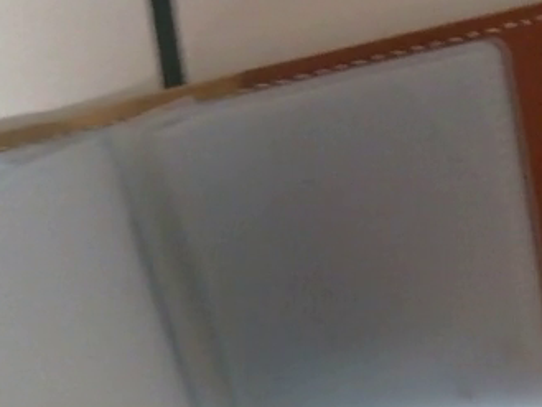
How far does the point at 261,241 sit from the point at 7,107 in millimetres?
47

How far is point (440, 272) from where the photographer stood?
100 mm

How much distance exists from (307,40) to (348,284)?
3.9cm

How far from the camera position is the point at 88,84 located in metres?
0.107

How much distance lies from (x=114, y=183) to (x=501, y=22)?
0.063 meters

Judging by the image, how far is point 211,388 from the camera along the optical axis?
0.098m

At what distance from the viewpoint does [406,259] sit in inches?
3.85

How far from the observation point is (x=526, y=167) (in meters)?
0.102

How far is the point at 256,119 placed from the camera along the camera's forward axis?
0.299ft

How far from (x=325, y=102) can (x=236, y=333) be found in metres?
0.036

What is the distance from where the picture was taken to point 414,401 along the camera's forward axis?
105mm

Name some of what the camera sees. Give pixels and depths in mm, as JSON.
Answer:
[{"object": "card holder", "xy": [318, 343], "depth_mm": 98}]

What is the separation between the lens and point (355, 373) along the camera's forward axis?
10.1cm

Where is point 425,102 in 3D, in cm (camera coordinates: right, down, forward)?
(2.3, -1.5, 9.4)

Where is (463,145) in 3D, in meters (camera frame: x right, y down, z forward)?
(0.029, -0.009, 0.097)
